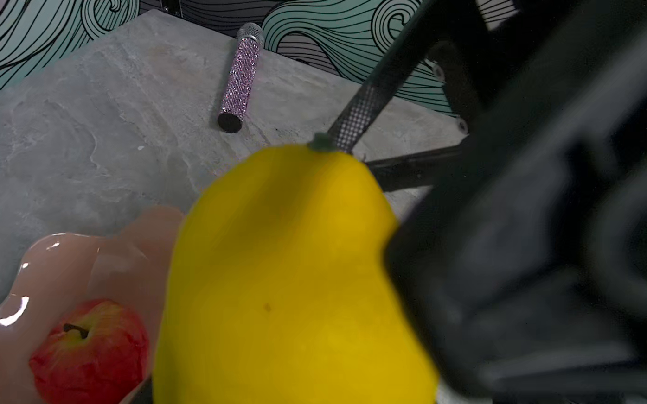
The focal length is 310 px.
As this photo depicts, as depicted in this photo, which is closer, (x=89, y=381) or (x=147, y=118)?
(x=89, y=381)

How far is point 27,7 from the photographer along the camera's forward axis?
0.404 metres

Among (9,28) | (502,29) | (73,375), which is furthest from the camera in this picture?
(9,28)

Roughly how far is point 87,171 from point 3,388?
0.745ft

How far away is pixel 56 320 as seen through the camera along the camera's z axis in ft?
0.763

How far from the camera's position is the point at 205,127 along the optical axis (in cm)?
42.8

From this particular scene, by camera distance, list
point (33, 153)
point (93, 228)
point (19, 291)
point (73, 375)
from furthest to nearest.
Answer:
point (33, 153) → point (93, 228) → point (19, 291) → point (73, 375)

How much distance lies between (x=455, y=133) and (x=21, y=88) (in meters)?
0.672

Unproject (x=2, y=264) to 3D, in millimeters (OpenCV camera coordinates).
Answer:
(-317, 59, 267)

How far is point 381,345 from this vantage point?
0.181 feet

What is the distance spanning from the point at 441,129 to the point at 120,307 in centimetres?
49.1

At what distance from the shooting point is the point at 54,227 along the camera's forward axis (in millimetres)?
300

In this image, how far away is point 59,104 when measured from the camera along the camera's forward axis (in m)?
0.398

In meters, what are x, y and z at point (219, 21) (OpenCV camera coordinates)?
(-0.234, -0.377, 0.647)

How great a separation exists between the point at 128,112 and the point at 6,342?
1.016ft

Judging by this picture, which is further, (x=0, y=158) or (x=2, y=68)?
(x=2, y=68)

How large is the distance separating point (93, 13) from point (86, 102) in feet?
0.733

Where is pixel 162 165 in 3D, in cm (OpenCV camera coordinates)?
(-20.8, -4.4, 37.4)

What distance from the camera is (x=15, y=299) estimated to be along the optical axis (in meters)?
0.212

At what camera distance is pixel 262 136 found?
439mm

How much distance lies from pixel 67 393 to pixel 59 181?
0.833ft

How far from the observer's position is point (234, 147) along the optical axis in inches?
16.44

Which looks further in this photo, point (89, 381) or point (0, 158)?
point (0, 158)
